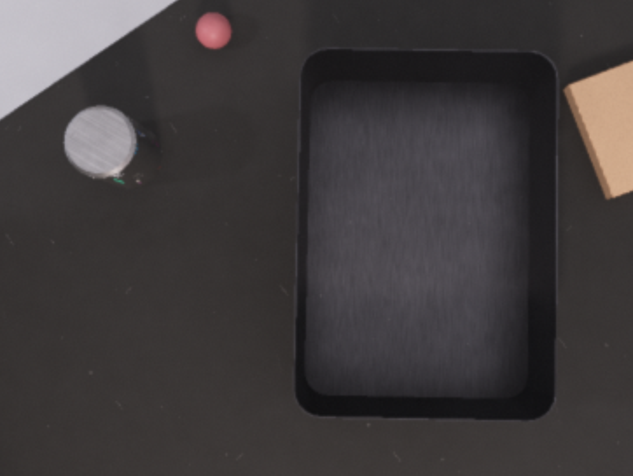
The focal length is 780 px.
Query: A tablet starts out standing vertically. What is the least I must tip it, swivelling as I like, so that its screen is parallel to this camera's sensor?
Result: 86 degrees.
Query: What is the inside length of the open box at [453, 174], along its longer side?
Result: 36 cm.
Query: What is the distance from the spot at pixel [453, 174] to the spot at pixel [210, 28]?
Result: 32 cm.
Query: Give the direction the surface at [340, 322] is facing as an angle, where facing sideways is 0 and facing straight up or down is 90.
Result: 90 degrees.
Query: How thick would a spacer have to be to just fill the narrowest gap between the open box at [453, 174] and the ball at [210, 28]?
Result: 11 cm.
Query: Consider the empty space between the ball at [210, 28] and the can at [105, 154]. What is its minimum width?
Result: 12 cm.
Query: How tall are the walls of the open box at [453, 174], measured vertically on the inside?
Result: 13 cm.
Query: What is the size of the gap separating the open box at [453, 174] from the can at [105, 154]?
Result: 17 cm.
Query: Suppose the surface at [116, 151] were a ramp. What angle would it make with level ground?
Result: 1 degree.
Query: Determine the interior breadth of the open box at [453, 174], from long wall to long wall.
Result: 25 cm.
